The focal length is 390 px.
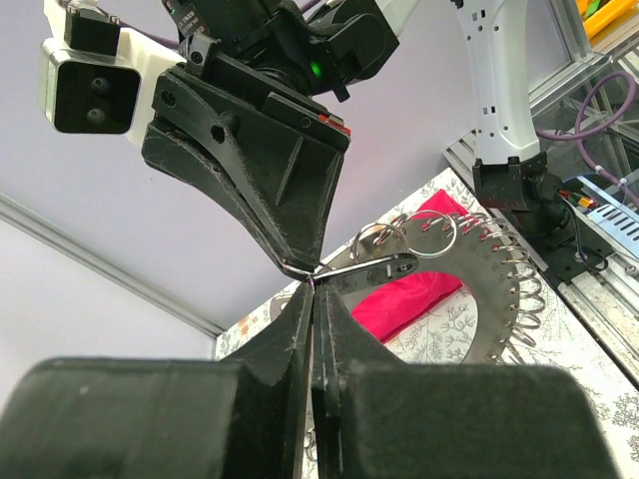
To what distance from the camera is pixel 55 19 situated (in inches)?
7.49

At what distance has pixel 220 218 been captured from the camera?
33.92 inches

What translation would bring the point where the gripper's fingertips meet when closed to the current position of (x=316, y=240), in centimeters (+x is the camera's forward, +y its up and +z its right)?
(1.9, 2.0, 0.1)

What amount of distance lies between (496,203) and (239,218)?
1.389 ft

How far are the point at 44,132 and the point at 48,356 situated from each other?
16.05 inches

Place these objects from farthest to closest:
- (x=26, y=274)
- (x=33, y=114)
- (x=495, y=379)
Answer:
(x=26, y=274)
(x=33, y=114)
(x=495, y=379)

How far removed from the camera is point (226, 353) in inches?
37.07

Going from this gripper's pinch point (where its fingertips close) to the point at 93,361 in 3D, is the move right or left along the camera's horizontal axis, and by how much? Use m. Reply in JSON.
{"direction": "left", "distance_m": 0.016}

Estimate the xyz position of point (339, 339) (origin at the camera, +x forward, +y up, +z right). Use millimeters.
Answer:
(90, -22, 4)

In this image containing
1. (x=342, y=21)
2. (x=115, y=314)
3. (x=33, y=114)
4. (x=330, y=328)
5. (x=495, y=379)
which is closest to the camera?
(x=495, y=379)

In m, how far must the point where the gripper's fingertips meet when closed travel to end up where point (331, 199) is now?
0.062

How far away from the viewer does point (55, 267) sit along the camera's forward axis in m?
0.792

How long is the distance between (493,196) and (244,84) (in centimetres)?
40.0

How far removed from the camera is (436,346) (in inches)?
22.38

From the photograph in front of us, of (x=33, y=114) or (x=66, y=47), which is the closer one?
(x=66, y=47)

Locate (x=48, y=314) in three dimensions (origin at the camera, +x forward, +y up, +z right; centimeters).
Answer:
(72.5, -13.3, -51.7)

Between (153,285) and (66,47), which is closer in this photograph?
(66,47)

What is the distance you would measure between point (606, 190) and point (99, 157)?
0.864 m

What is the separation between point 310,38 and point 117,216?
702 millimetres

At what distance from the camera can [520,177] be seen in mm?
461

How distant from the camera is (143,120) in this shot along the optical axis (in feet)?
0.716

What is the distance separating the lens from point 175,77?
0.607ft

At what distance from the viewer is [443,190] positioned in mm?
736

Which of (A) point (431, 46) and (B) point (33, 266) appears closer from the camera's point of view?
(A) point (431, 46)

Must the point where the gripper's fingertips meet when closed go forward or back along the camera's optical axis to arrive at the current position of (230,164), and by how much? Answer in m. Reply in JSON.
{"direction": "forward", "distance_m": 0.031}

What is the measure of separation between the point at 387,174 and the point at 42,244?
2.437 ft

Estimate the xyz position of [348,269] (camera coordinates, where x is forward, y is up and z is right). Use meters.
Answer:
(0.151, -0.010, 0.010)
